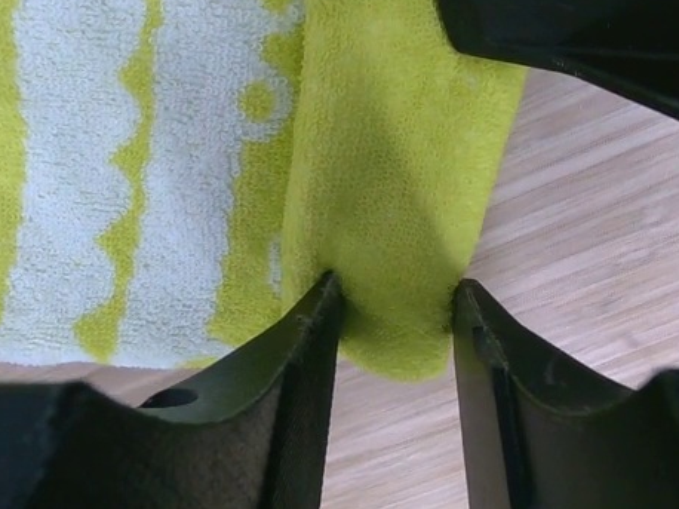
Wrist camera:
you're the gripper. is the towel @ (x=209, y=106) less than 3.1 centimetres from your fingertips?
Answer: No
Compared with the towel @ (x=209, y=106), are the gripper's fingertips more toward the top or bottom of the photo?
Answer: Bottom
